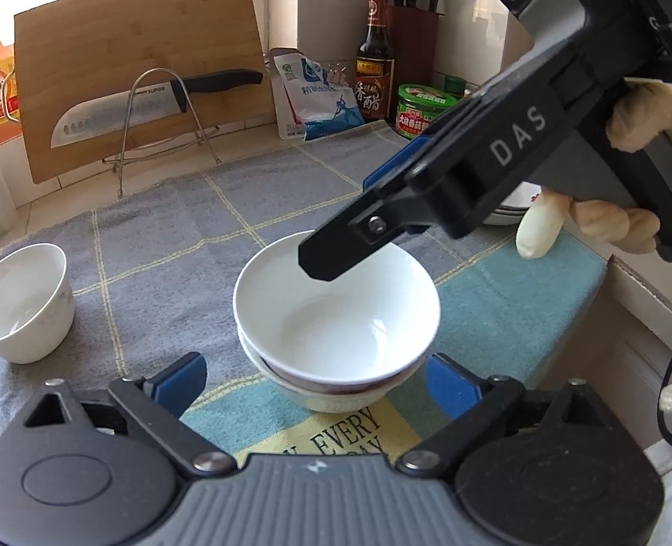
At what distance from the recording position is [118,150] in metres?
0.36

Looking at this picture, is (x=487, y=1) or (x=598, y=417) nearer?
(x=598, y=417)

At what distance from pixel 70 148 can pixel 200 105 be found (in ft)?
0.59

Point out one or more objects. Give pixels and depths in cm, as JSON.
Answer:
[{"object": "cutting board", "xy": [139, 85], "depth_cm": 34.8}, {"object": "salt bag", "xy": [320, 94], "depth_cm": 50.6}, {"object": "single deeper white bowl", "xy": [19, 305], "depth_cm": 21.6}]

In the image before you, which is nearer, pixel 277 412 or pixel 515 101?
pixel 515 101

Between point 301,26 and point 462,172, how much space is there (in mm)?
581

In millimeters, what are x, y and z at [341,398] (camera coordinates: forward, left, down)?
(145, -3, 53)

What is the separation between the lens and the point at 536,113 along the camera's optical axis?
74 mm

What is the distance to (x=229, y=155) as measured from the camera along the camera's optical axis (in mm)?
471

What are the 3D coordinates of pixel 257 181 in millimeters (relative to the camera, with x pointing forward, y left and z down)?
(412, 93, -110)

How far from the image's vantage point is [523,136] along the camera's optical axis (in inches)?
2.98

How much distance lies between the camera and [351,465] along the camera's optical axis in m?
0.06

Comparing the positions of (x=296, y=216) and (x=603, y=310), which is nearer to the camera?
(x=296, y=216)

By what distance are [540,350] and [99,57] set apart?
1.864 feet

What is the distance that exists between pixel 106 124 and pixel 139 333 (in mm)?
282

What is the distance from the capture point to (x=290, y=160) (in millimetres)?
460

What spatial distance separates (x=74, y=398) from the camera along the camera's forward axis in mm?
73

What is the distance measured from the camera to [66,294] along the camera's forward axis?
0.21 m
